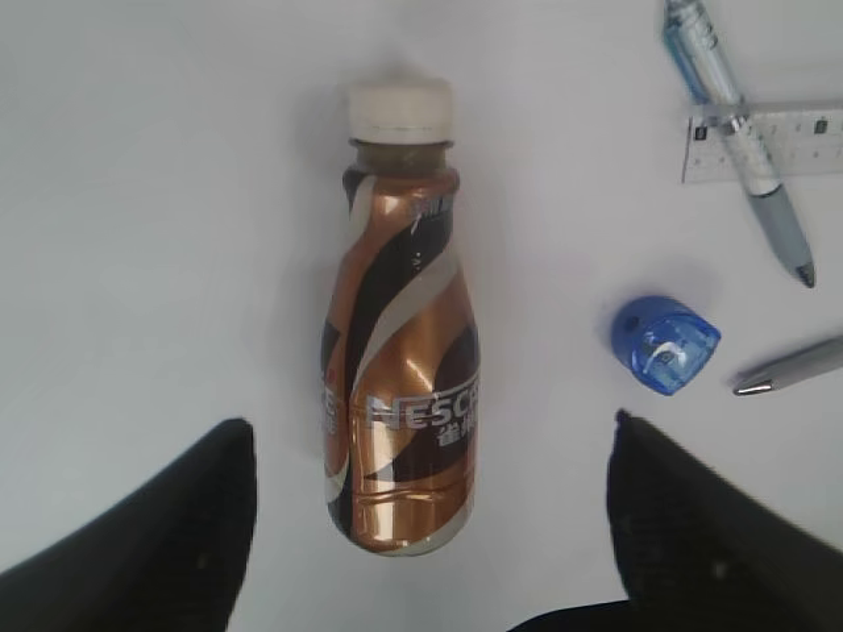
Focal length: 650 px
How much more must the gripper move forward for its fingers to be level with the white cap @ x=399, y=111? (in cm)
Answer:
9.0cm.
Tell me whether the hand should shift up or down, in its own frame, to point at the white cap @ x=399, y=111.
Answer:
Up.
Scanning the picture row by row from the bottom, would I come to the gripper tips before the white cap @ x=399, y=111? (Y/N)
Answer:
Y.
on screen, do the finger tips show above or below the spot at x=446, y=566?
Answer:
Above.
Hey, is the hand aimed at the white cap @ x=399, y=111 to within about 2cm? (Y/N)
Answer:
N.
